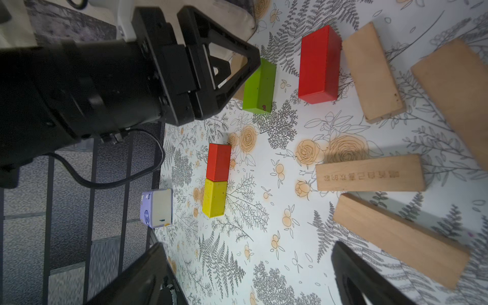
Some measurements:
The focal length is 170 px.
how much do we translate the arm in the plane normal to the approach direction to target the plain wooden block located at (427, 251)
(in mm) right 118 mm, down 15 mm
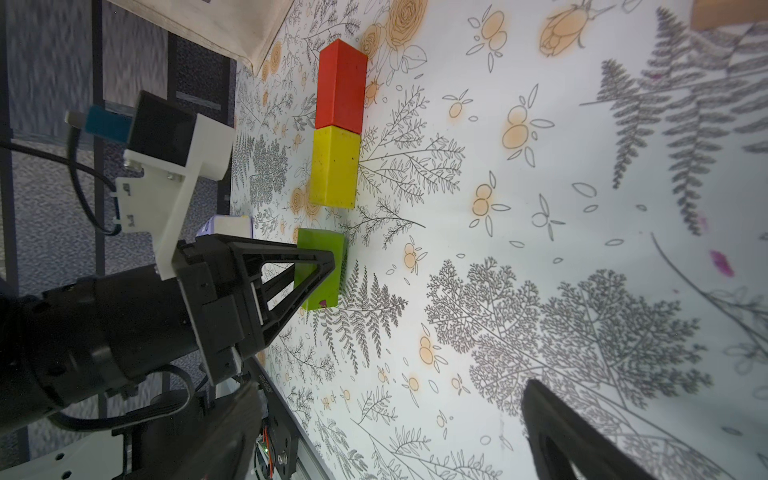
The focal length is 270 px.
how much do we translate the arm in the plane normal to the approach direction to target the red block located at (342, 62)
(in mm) left 38 mm, up 111 mm
